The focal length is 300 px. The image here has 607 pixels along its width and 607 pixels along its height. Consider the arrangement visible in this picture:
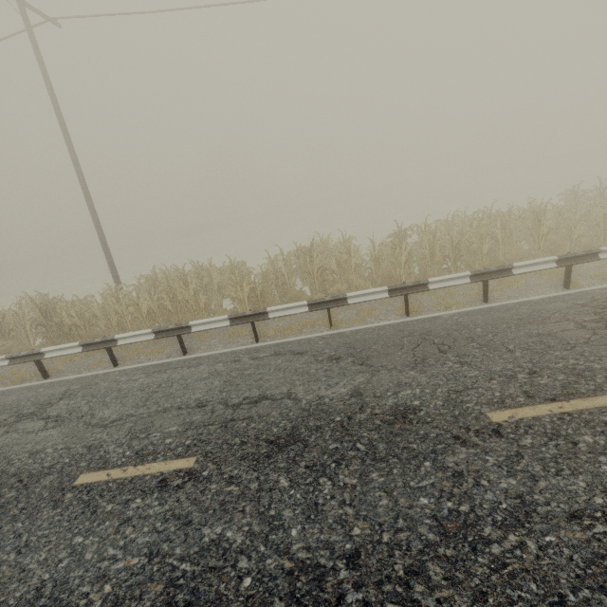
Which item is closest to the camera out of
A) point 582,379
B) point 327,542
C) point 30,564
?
point 327,542

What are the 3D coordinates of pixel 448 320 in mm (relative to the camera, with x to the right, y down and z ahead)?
(3340, 383, 7008)

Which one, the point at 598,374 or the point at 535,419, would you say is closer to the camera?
the point at 535,419

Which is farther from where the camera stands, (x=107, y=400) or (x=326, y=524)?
(x=107, y=400)

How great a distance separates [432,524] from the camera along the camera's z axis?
2.98m

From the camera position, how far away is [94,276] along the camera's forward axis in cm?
3312

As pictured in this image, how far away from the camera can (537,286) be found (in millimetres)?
8219

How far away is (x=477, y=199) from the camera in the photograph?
103 feet

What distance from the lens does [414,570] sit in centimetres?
268

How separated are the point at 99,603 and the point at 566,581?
413 centimetres

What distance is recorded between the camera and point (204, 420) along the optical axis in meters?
5.12

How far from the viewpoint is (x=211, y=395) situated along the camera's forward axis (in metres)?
5.78

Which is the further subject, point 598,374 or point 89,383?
point 89,383

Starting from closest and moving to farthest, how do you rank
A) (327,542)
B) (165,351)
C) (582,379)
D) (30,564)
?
(327,542) < (30,564) < (582,379) < (165,351)

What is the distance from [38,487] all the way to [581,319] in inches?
381

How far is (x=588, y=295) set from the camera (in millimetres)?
6871

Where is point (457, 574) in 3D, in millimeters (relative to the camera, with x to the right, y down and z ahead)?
(1320, 2319, 2600)

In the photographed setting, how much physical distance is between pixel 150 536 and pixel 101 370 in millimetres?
6230

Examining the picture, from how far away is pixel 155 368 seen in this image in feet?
24.6

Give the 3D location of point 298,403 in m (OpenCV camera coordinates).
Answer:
(-0.09, 1.67, 5.08)

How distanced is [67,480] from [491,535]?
17.8ft

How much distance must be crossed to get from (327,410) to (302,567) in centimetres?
213
